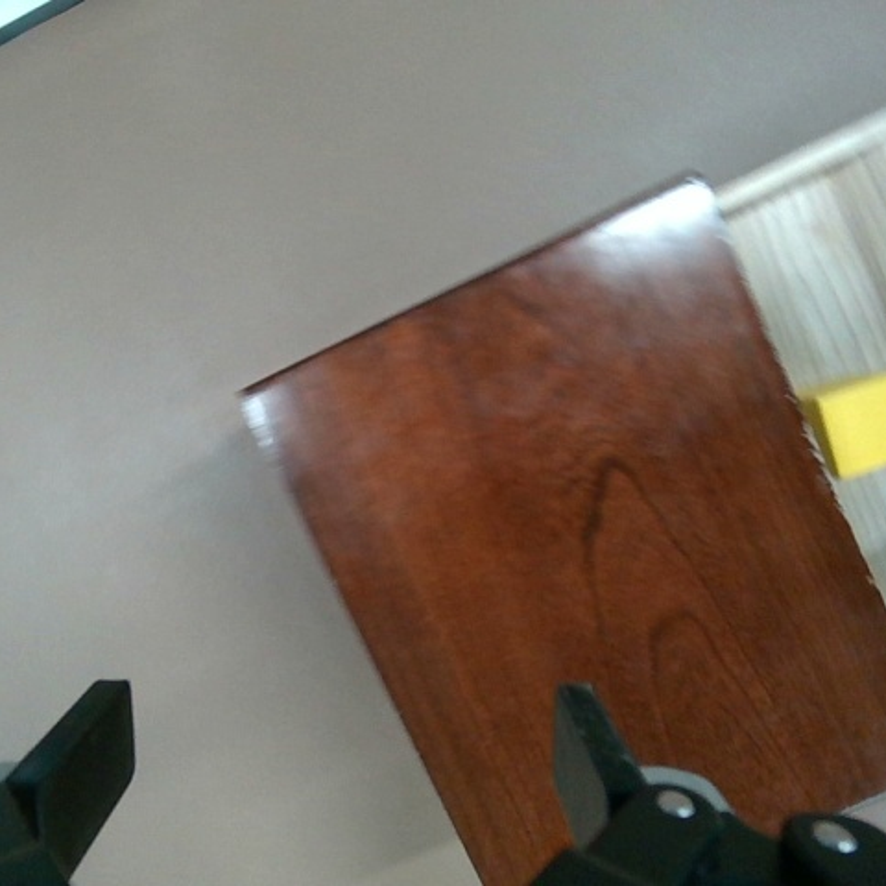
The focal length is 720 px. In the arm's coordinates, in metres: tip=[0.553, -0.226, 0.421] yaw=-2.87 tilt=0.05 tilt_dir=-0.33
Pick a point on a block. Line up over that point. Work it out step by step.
Block: at (866, 425)
Where the gripper would land: (384, 543)
Gap right in the image ≈ 0.299 m
Gap up in the image ≈ 0.054 m
Image right, in the arm's axes = (cos(yaw), sin(yaw)) = (cos(-2.87), sin(-2.87)) = (-0.963, -0.268)
Image up, in the arm's axes = (-sin(yaw), cos(yaw)) = (0.268, -0.963)
Move = gap right · image right + gap up · image up = 0.299 · (-0.963, -0.268) + 0.054 · (0.268, -0.963) = (-0.273, -0.132) m
New position = tip + move = (0.553, -0.226) + (-0.273, -0.132) = (0.280, -0.358) m
Length of the move = √((-0.273)² + (-0.132)²) = 0.303 m
Lined up before the move (within 0.02 m)? 0.303 ≥ 0.02, so no
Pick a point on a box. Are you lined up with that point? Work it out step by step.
Box: at (586, 519)
Where the gripper would land: (384, 543)
Gap right in the image ≈ 0.106 m
Gap up in the image ≈ 0.011 m
Image right, in the arm's axes = (cos(yaw), sin(yaw)) = (cos(-2.87), sin(-2.87)) = (-0.963, -0.268)
Image up, in the arm's axes = (-sin(yaw), cos(yaw)) = (0.268, -0.963)
Move = gap right · image right + gap up · image up = 0.106 · (-0.963, -0.268) + 0.011 · (0.268, -0.963) = (-0.099, -0.039) m
New position = tip + move = (0.553, -0.226) + (-0.099, -0.039) = (0.454, -0.265) m
Length of the move = √((-0.099)² + (-0.039)²) = 0.106 m
Lined up (within 0.02 m)? 0.106 ≥ 0.02, so no
